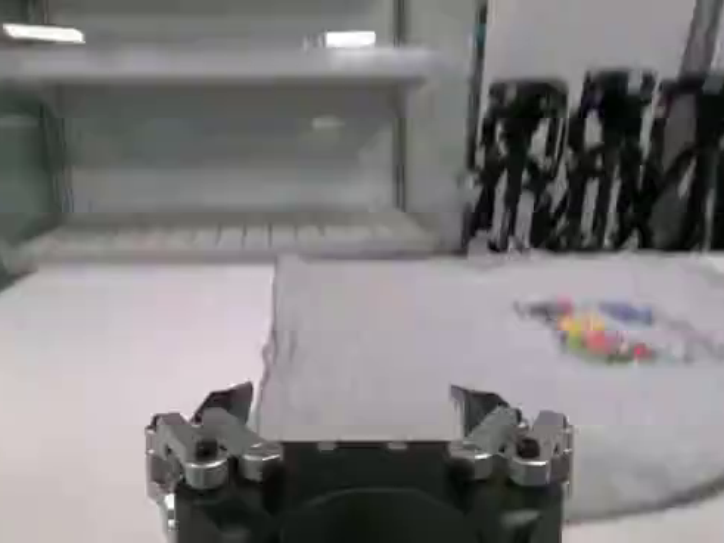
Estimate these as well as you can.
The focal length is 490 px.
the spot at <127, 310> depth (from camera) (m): 0.43
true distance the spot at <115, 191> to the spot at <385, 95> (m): 0.77
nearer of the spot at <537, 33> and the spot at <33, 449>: spot at <33, 449>
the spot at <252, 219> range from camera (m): 1.02
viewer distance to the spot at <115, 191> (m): 1.26
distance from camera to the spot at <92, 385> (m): 0.32
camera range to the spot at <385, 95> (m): 1.33
